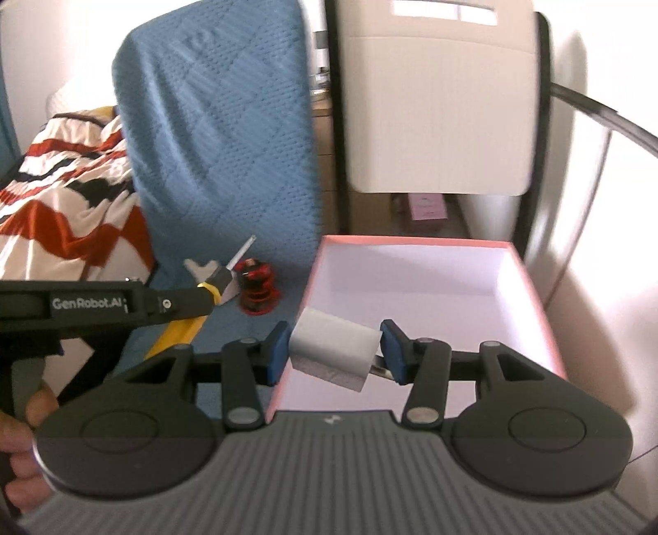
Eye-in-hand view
closer to viewer the surface at (520, 180) vs the surface at (107, 295) = The surface at (107, 295).
the surface at (522, 111) z-depth = 35 cm.
line length the surface at (488, 266) to the surface at (250, 68) = 48 cm.
the surface at (87, 183) camera distance = 54 cm.
lens-to-surface at (311, 236) distance = 50 cm.
camera range to the surface at (250, 68) = 36 cm.
